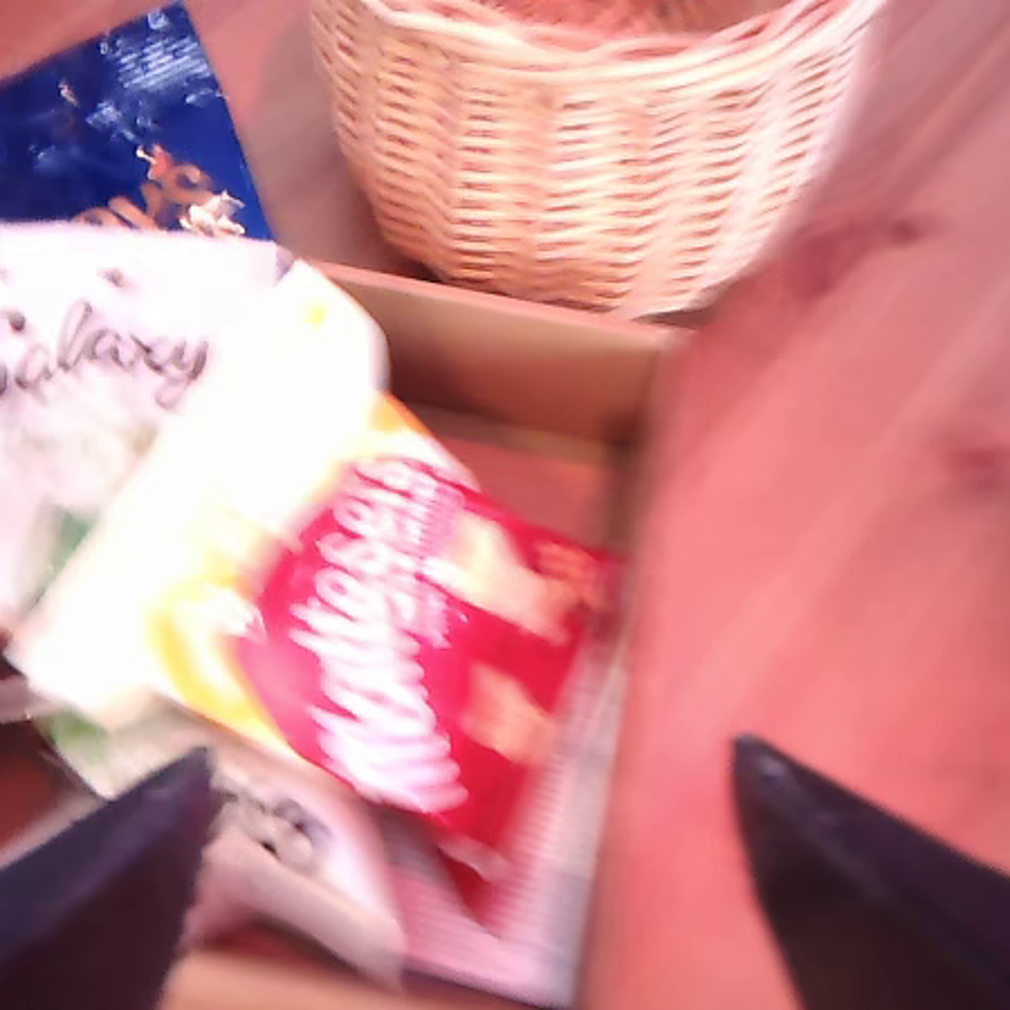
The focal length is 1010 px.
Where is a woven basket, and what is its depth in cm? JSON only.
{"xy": [598, 158], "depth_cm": 29.5}
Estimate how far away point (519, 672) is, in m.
0.28
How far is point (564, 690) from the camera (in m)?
0.29
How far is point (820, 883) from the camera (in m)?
0.11
